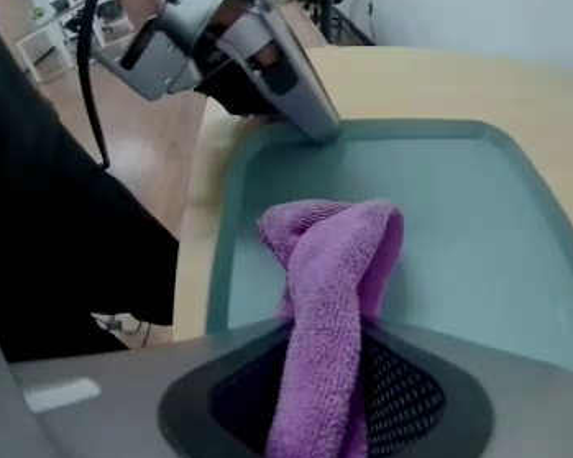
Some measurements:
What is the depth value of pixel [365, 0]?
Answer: Approximately 144.3 centimeters.
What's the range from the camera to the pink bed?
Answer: This image doesn't seem to have a pink bed in it.
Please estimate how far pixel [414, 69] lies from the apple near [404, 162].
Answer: I can't spot any apple.
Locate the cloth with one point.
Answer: [335, 250]
